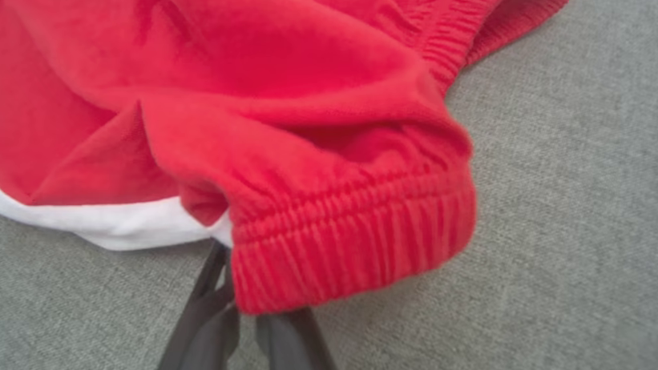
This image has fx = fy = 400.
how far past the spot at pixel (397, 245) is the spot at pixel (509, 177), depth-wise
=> around 1.7 inches
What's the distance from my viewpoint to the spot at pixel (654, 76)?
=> around 6.1 inches
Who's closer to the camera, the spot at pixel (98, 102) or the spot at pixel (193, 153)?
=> the spot at pixel (193, 153)
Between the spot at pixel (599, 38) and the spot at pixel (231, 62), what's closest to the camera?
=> the spot at pixel (231, 62)
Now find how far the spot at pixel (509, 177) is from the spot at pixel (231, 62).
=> around 3.5 inches
